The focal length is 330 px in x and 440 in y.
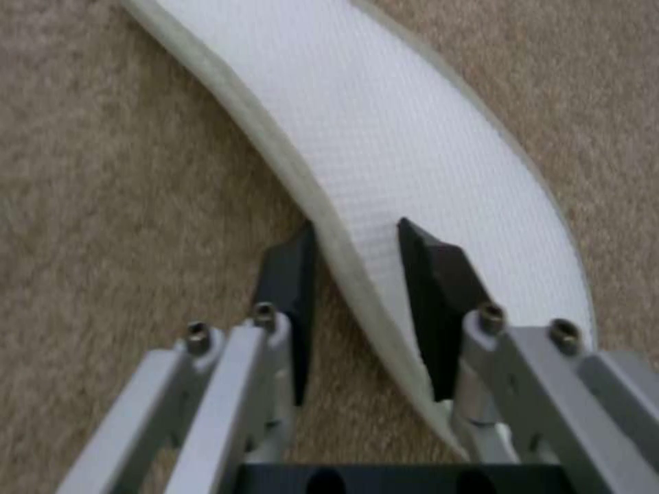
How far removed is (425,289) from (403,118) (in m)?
0.083

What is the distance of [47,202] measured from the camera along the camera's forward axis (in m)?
0.127

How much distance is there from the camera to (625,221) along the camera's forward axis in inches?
7.99

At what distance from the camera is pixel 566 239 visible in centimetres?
17.2

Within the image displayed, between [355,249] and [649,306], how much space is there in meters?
0.190

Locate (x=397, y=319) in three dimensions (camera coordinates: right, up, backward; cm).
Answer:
(2.7, -2.2, -13.1)

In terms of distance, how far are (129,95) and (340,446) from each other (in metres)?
0.149

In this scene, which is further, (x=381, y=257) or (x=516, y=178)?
(x=516, y=178)

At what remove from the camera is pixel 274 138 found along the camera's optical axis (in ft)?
0.437

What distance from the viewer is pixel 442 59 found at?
19.6 cm

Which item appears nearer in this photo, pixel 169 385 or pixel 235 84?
pixel 169 385

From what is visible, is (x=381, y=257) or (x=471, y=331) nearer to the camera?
(x=471, y=331)

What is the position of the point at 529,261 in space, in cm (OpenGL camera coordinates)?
(9.9, -0.6, -16.1)

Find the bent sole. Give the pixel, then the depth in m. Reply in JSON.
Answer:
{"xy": [425, 158], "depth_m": 0.159}

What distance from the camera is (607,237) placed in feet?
0.647

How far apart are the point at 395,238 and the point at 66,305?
0.128 m

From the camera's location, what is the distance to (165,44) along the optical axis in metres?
0.143

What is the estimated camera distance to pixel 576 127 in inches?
8.39
